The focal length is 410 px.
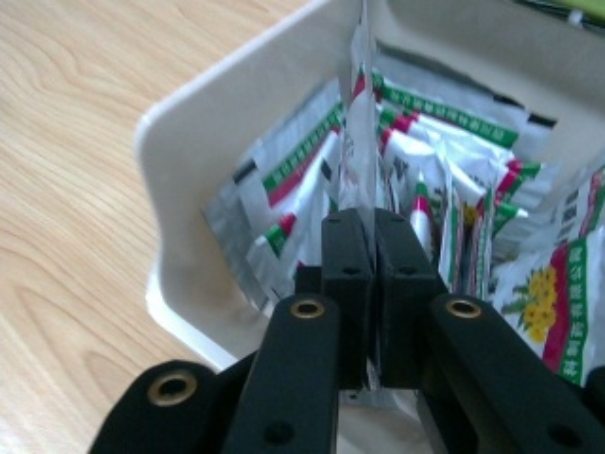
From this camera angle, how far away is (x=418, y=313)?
78 mm

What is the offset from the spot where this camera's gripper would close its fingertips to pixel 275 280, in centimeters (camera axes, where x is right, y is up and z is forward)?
(-2.3, -1.2, 2.8)

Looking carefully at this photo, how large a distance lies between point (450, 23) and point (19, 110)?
26.2 cm

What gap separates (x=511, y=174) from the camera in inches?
6.16

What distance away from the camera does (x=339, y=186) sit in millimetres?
156

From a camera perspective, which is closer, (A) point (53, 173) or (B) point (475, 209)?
(B) point (475, 209)

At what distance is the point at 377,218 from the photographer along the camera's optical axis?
104 mm

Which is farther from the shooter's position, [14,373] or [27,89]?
[27,89]

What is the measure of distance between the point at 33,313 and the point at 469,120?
0.21m

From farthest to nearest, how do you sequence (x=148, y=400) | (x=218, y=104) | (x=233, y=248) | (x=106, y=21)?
(x=106, y=21) → (x=233, y=248) → (x=218, y=104) → (x=148, y=400)

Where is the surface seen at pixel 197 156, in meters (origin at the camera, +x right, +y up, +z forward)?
(-0.031, 0.021, 0.125)

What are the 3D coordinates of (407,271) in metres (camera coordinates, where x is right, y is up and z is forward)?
(0.021, -0.009, 0.080)

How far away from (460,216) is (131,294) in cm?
15.2

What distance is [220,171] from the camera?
0.447 ft

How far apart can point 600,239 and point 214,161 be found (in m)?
0.12

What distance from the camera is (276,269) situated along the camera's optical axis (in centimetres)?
13.9

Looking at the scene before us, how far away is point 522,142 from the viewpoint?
0.16 metres

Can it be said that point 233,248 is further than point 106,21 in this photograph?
No

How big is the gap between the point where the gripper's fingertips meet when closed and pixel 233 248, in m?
0.06

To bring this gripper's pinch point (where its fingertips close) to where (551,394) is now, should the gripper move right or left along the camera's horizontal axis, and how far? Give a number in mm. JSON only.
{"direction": "right", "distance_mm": 18}

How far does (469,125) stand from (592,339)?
93 millimetres

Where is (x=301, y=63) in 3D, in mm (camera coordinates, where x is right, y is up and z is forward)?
(0, 57, 144)

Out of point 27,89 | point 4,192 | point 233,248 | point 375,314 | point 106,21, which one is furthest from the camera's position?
point 106,21

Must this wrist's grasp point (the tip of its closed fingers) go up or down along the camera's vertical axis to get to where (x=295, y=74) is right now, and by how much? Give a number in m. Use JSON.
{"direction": "up", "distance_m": 0.060}

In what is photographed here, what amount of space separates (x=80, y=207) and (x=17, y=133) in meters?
0.08

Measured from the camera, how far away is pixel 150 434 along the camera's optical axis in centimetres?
5.1

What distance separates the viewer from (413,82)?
0.551 feet
